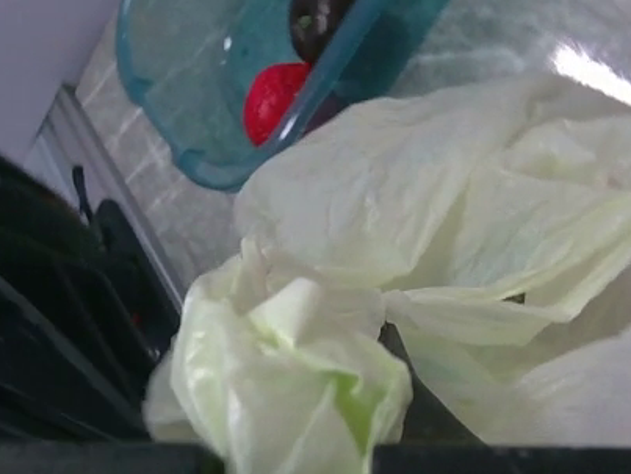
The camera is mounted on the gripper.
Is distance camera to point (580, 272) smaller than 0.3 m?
yes
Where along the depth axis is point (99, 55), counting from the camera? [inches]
about 28.3 in
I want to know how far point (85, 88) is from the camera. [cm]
about 73.2 cm
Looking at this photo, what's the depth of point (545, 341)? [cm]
about 16.9 cm
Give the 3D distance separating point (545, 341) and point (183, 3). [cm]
about 46.5 cm
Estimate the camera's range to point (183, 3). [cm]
about 53.7 cm
